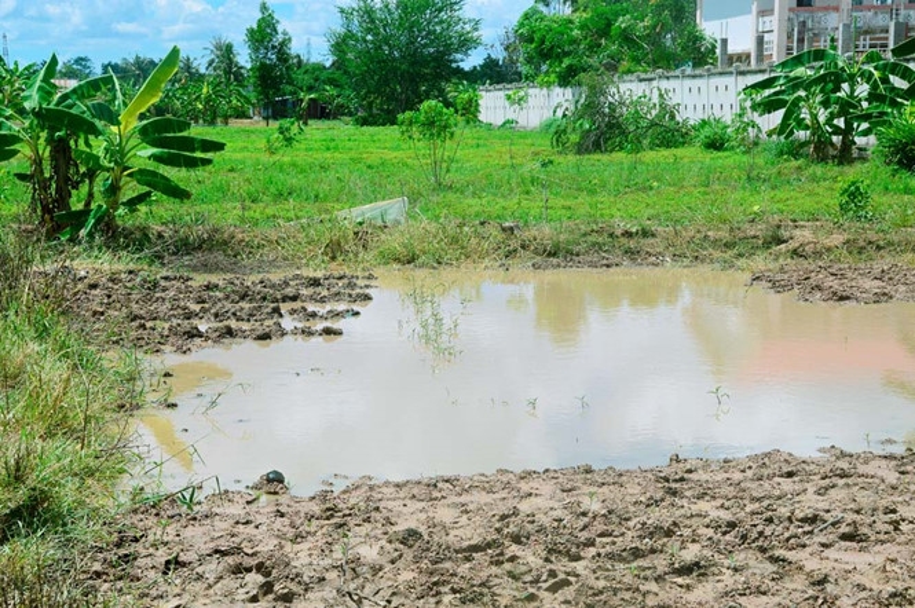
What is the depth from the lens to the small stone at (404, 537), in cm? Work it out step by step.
Opposite edges: (392, 532), (421, 541)
Actual size across the line of sight ≈ 11.4 cm
Size in pixels = √((421 − 392)² + (541 − 532)²) = 30 px
Focal length ≈ 1200 px
Depth = focal length × actual size ÷ size in pixels = 1200 × 11.4 ÷ 30 = 456.0 cm
